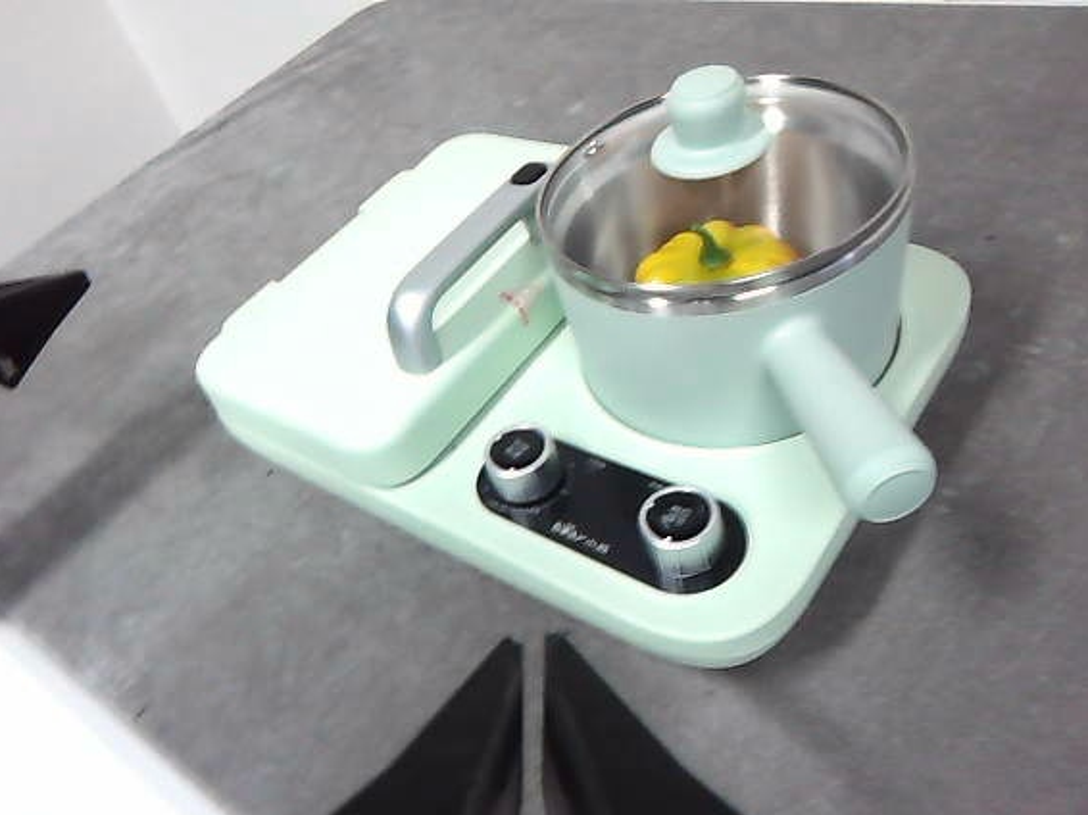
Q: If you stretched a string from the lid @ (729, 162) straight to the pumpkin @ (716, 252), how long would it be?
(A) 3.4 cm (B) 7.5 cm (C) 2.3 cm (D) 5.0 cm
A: (D) 5.0 cm
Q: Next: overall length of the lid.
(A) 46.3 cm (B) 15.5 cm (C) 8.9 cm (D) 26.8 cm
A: (B) 15.5 cm
